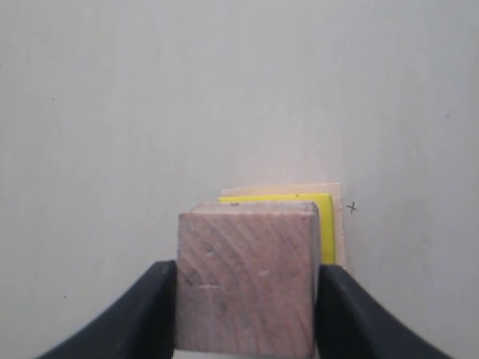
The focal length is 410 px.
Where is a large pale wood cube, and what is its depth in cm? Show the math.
Position in the image: (250, 256)
Edge pixels: (178, 273), (315, 280)
Apparent size = sqrt((315 - 178)**2 + (280 - 273)**2) = 137 px
True size ~ 3.7 cm
Distance from the camera = focal length * true size / apparent size = 410 * 3.7 / 137 = 11.1 cm
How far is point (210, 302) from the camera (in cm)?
11.2
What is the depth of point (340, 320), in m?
0.101
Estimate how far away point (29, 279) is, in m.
0.386
